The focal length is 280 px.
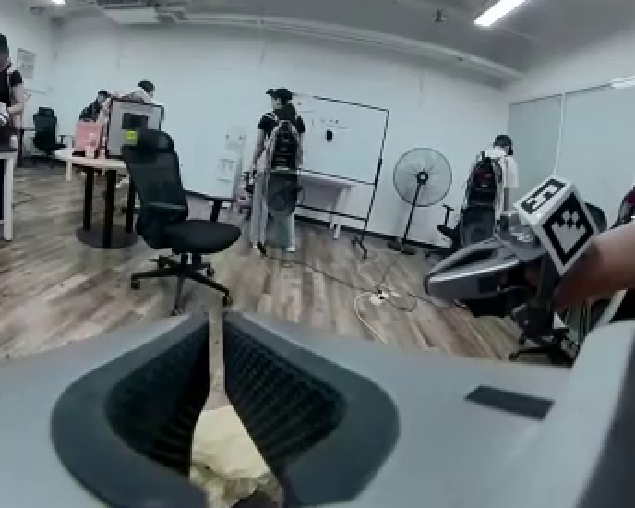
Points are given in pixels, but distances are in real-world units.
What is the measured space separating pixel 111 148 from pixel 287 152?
1606mm

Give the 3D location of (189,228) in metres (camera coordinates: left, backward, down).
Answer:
(0.767, -1.573, -0.137)

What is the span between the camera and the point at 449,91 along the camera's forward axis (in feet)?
12.949

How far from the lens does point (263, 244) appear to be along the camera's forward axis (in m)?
2.859

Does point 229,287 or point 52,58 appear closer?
point 229,287

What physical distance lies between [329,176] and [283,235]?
38.22 inches

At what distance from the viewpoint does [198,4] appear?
2859 mm

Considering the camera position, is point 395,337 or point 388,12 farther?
point 388,12

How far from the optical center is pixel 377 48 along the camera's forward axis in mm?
3626

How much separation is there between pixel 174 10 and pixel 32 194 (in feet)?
10.892

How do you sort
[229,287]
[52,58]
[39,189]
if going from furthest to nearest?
[52,58]
[39,189]
[229,287]

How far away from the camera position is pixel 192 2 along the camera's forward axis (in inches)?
111.22

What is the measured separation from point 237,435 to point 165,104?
450.9 cm

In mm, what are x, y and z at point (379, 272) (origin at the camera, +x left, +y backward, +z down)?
(-644, -3117, 197)

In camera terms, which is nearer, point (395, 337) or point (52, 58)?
point (395, 337)

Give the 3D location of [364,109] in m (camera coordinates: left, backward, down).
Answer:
(-0.645, -3.144, -1.647)

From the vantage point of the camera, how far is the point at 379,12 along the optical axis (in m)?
3.391

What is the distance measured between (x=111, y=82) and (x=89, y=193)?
3063 mm

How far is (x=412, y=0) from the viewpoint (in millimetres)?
2604

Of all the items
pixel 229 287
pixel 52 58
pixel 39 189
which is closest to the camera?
pixel 229 287

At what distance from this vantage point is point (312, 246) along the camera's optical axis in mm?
3353

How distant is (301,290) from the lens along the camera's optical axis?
7.482 ft

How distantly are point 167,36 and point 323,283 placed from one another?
4383 millimetres
